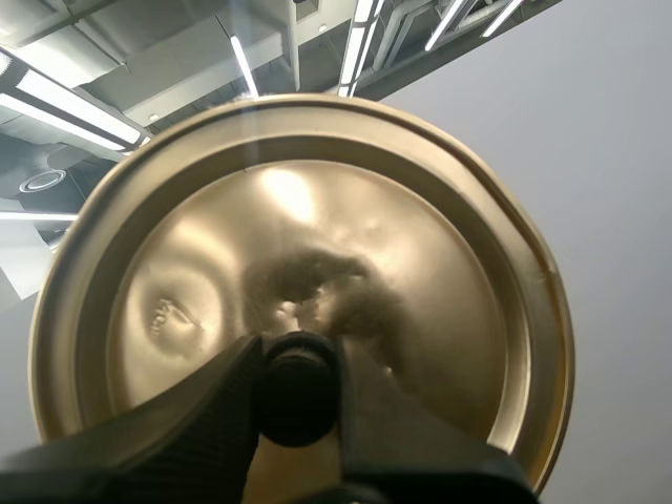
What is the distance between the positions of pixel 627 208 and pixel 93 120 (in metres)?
0.868

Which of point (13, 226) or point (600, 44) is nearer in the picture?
point (600, 44)

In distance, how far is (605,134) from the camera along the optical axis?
501 millimetres

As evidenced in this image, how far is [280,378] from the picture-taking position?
114 mm

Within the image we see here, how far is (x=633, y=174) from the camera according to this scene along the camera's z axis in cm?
48.7

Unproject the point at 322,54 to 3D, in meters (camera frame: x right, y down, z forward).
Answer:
(-0.126, -1.325, 2.811)

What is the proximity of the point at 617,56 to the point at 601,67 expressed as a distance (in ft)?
0.085

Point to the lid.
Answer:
(420, 273)

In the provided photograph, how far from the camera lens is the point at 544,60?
1.714 feet

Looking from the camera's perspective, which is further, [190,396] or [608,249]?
[608,249]

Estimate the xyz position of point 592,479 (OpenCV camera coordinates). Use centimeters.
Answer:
(27.1, 25.2, 43.8)

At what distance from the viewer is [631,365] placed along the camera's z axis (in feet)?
1.448

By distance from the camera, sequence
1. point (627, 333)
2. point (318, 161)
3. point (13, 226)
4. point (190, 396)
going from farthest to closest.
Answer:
point (13, 226)
point (627, 333)
point (318, 161)
point (190, 396)

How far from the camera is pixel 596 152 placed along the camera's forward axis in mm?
498

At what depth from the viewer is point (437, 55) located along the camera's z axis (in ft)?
11.711

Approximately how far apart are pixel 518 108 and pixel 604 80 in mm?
113

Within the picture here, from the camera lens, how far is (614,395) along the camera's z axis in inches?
17.29

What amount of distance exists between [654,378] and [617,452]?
0.089m
